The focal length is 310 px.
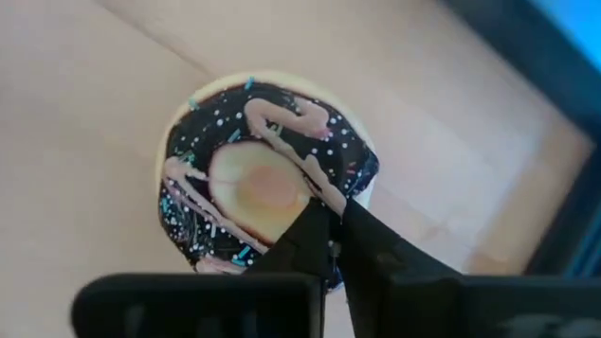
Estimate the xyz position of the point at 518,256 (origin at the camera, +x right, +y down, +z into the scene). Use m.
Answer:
(0.155, 0.062, 0.217)

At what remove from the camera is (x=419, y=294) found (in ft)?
0.142

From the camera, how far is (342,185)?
100mm

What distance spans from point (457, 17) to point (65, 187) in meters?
0.229

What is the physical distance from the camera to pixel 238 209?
110 mm

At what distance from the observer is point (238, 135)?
106 mm

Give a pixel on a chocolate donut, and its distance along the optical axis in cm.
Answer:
(268, 185), 10.8 cm

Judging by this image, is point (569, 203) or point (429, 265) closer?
point (429, 265)

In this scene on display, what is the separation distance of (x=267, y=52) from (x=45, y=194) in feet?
0.404

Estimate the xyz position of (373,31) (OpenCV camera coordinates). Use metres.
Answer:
(0.041, -0.077, 0.171)

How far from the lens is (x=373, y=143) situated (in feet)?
0.585

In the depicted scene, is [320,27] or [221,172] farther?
[320,27]

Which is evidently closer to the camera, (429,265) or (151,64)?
(429,265)

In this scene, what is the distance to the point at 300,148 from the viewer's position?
0.102 metres

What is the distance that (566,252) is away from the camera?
205 millimetres

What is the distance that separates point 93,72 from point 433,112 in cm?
18.2

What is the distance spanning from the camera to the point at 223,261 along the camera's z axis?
11.2cm

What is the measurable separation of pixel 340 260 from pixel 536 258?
199 mm
